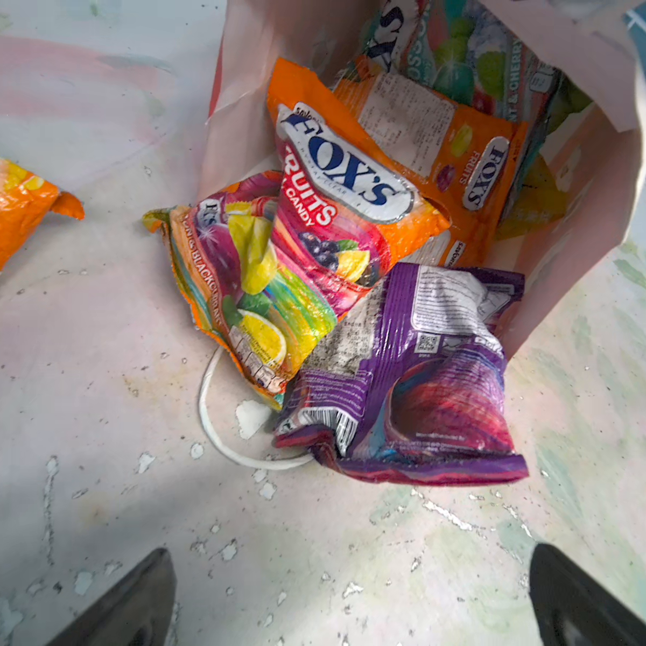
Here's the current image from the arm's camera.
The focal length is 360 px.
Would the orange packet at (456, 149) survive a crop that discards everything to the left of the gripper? Yes
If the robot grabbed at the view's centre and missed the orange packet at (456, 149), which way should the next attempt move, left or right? Right
